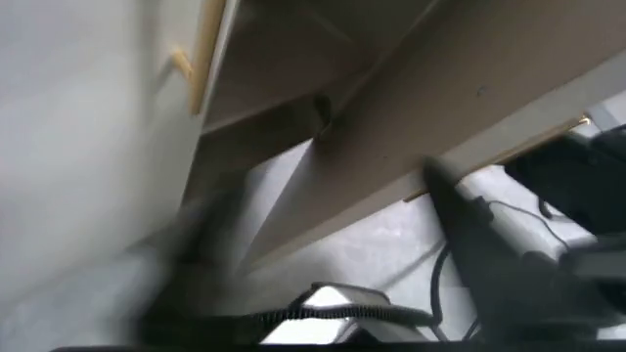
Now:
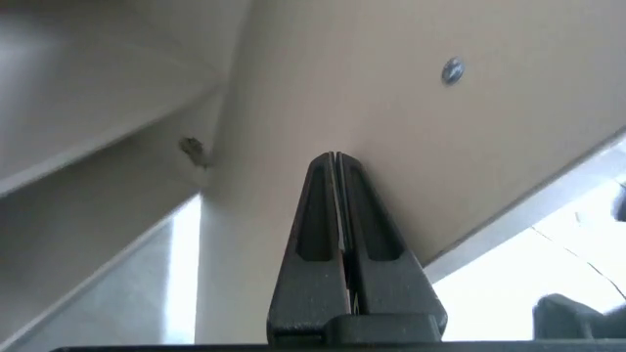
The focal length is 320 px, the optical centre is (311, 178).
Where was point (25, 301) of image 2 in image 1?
[199, 175]
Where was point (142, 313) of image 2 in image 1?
[250, 209]
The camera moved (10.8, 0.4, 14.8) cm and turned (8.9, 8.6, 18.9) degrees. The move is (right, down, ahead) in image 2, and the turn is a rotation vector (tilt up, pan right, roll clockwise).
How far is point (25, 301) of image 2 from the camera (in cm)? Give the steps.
In image 1: (199, 175)
Lens distortion: small
Without the rotation = (199, 175) rotated by (-8.9, -8.6, -18.9) degrees = (154, 274)
Parallax in x = 154 - 25 = 129 px
Pixels from centre = 154 - 311 = -157 px
Depth = (focal length · move right - pixels from centre · move ahead) / parallax = (320 · 10.8 - (-157) · 14.8) / 129 = (3456 - (-2323.6)) / 129 = 5779.6 / 129 = 44.8 cm
